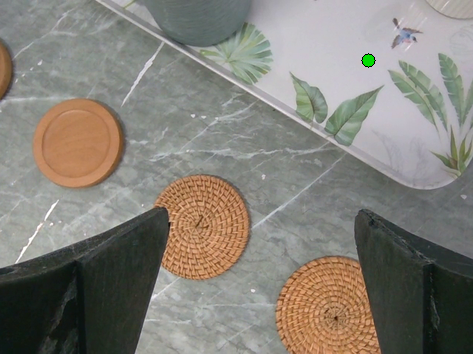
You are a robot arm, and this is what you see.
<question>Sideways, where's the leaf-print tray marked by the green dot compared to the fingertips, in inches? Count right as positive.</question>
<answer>+3.8</answer>
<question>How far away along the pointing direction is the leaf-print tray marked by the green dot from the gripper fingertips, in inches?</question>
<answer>8.1</answer>
